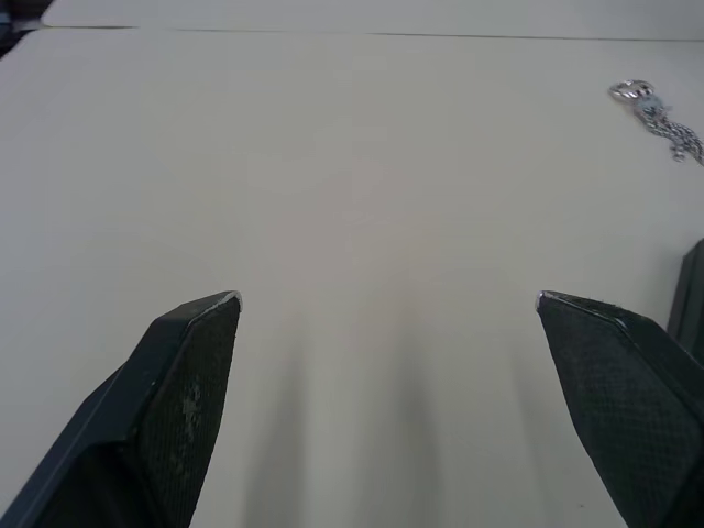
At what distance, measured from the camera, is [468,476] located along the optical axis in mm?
126

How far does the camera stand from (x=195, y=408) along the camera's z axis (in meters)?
0.071

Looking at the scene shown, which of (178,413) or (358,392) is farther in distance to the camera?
(358,392)

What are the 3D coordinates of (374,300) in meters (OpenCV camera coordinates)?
(0.008, 0.015, 0.165)

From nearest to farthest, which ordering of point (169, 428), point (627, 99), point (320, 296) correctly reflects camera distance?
point (169, 428), point (320, 296), point (627, 99)

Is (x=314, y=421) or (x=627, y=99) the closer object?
(x=314, y=421)

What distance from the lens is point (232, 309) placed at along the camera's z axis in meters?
0.097

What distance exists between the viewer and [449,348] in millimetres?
153

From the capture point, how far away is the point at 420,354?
0.152m

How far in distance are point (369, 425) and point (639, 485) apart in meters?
0.085

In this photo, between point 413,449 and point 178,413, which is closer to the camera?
point 178,413

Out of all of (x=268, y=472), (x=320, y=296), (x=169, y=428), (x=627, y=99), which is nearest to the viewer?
(x=169, y=428)

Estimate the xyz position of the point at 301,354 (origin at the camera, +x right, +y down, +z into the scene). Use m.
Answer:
(-0.018, 0.032, 0.151)

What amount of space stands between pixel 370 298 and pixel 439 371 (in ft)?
0.122

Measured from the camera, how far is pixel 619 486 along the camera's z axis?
0.069 m

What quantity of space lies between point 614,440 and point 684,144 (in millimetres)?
219

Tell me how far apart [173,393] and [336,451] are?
0.083 meters

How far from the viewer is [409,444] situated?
5.28 inches

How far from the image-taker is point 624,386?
0.226 ft

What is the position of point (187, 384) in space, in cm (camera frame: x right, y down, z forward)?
(-2.6, 1.9, 6.8)

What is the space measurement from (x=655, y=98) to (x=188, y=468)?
0.297m

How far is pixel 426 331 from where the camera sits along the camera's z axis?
0.157 meters
